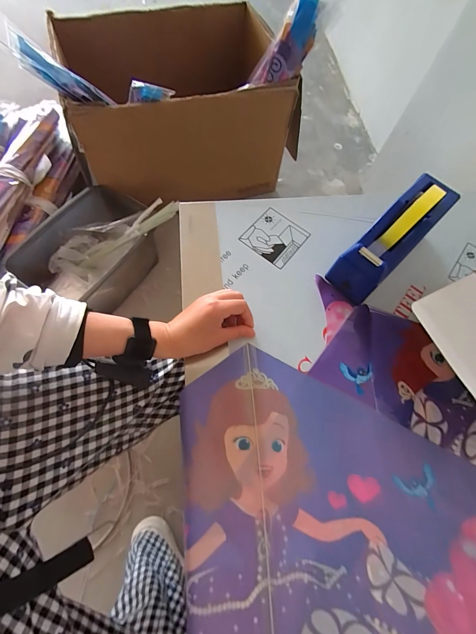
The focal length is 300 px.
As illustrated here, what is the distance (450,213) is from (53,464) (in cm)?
78.4

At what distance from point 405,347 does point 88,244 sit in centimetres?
90.2

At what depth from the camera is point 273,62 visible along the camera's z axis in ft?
2.292

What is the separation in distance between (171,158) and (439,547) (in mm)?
892

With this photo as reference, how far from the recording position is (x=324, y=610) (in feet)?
1.092

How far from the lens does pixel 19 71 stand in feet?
4.464

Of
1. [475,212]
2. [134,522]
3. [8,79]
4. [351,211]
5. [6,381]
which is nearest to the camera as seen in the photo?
[6,381]

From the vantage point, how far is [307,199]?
0.526 m

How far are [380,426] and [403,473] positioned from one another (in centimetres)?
5.9

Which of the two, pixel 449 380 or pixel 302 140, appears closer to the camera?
pixel 449 380

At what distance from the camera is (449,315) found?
14.51 inches

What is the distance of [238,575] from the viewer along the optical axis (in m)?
0.339

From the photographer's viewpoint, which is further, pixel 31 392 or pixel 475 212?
pixel 475 212

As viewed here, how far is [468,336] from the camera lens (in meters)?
0.361

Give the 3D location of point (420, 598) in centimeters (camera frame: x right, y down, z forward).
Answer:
(20.1, 30.9, 34.1)

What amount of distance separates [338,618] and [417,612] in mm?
87

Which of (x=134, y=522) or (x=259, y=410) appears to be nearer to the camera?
(x=259, y=410)

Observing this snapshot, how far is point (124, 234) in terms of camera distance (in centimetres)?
82.5

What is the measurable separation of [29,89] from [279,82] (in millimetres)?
1366

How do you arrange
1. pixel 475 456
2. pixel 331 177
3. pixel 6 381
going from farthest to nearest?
pixel 331 177
pixel 475 456
pixel 6 381

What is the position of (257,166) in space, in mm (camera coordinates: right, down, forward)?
(59, -463, 888)

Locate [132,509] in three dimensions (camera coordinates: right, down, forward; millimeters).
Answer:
(-255, 464, 740)

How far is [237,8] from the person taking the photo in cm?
85.1
